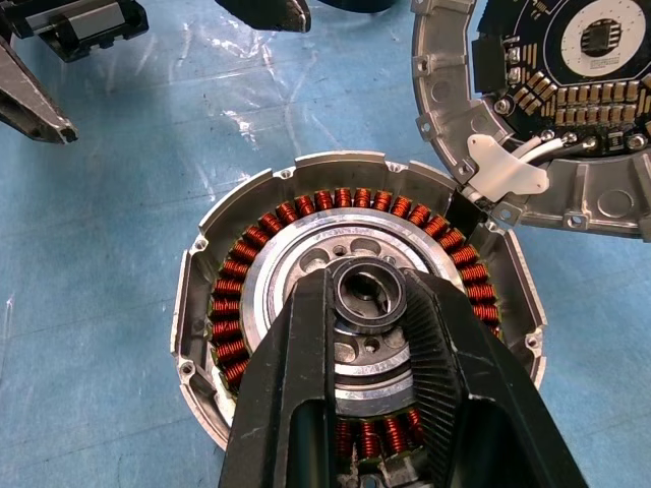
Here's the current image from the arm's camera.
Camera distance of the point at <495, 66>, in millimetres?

105 millimetres.

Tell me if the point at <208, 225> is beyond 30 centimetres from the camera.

Nope.

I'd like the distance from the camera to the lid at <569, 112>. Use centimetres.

9.7 centimetres.

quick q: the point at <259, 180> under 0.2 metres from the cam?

Yep.

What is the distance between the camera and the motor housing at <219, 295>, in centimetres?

10.6 centimetres.

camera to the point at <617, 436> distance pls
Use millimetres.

121 millimetres.

